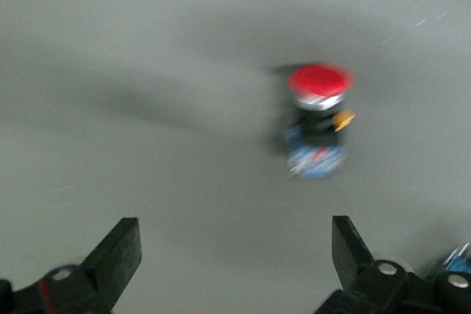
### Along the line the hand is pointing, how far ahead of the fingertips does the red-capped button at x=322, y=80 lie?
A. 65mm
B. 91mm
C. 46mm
A

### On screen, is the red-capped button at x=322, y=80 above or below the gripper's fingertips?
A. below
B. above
B

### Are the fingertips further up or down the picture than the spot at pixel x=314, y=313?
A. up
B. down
A

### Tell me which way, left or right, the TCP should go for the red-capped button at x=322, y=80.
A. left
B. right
B

